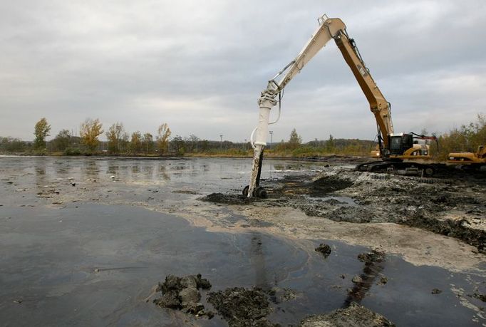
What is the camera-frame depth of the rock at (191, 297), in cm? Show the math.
Edges: (178, 296), (201, 296)
True size parallel to the image plane: about 28.3 cm
Size in the image = 201 - 178 = 23 px
Focal length: about 320 px
Depth = focal length * true size / size in the image = 320 * 28.3 / 23 = 393.7 cm
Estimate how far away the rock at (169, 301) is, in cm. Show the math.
Edges: (152, 301), (182, 304)
True size parallel to the image plane: about 36.3 cm
Size in the image = sqrt((182 - 152)^2 + (304 - 301)^2) = 30 px
Depth = focal length * true size / size in the image = 320 * 36.3 / 30 = 387.2 cm
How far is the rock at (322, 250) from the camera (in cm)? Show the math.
Edges: (318, 245), (330, 254)
True size parallel to the image plane: about 28.5 cm
Size in the image = sqrt((330 - 318)^2 + (254 - 245)^2) = 15 px
Depth = focal length * true size / size in the image = 320 * 28.5 / 15 = 608.0 cm
